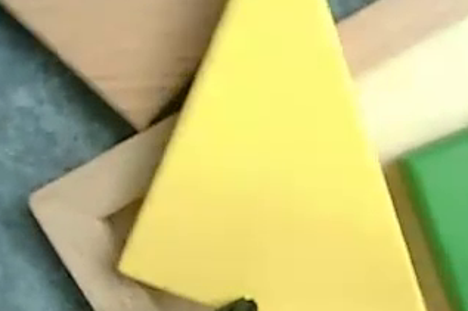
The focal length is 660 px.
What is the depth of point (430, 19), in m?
0.117
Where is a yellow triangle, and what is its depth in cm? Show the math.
Pixel: (267, 208)
Endpoints: (141, 208), (366, 136)
Apparent size = √((366 - 141)² + (208 - 136)²) = 236 px
Physical size ≈ 3.9 cm
Depth = focal length · physical size / apparent size = 660 · 3.9 / 236 = 10.9 cm
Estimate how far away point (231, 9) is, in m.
0.100
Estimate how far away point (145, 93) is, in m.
0.116
